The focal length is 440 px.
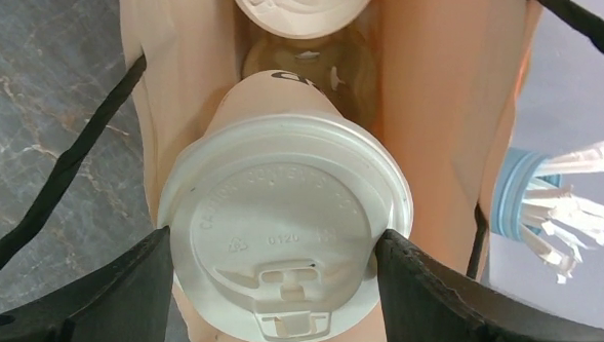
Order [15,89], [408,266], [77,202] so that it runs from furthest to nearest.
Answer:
[77,202] > [15,89] > [408,266]

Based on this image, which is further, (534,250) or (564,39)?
(564,39)

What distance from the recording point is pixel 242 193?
0.132m

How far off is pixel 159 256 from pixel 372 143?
0.070 meters

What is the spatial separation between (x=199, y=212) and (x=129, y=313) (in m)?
0.044

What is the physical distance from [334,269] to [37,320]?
0.092 meters

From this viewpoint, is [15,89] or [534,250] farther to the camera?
[534,250]

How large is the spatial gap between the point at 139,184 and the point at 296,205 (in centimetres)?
25.9

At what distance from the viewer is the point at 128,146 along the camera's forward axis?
0.344 m

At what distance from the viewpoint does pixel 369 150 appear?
5.33 inches

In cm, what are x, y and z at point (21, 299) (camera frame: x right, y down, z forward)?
(-21.0, 9.6, 31.6)

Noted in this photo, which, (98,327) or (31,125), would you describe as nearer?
(98,327)

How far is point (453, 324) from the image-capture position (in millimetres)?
82

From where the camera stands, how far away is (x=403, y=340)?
113 mm

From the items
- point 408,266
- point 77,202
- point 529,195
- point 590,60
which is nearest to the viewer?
point 408,266

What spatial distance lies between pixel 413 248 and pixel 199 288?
0.070m

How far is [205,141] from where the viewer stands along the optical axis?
0.434ft

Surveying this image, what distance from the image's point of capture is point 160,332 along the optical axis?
0.120 meters

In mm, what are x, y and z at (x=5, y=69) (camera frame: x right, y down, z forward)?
(-192, -66, 279)

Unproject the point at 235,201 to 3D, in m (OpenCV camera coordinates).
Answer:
(-0.020, 0.009, 0.133)

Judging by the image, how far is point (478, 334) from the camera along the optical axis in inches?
2.82

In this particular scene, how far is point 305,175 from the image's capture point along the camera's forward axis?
13.1 cm

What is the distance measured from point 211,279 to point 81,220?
0.236 meters
